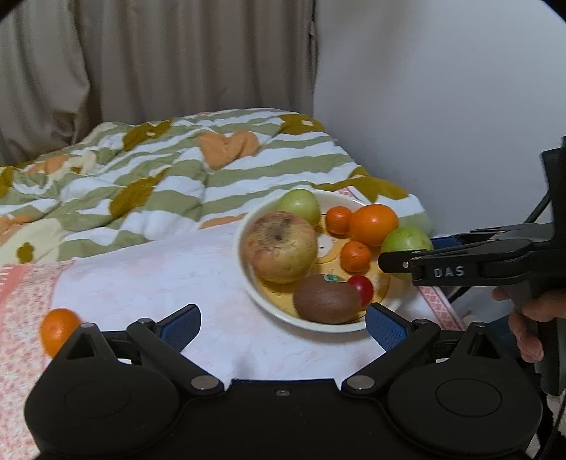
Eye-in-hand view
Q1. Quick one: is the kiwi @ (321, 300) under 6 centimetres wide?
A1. yes

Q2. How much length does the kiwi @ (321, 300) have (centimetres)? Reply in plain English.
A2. At its longest, the kiwi @ (321, 300) measures roughly 5.9 centimetres.

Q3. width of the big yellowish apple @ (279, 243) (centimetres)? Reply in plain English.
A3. The big yellowish apple @ (279, 243) measures 7.0 centimetres across.

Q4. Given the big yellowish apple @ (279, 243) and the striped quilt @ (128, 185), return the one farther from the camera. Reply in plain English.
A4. From the camera's viewpoint, the farther of the big yellowish apple @ (279, 243) and the striped quilt @ (128, 185) is the striped quilt.

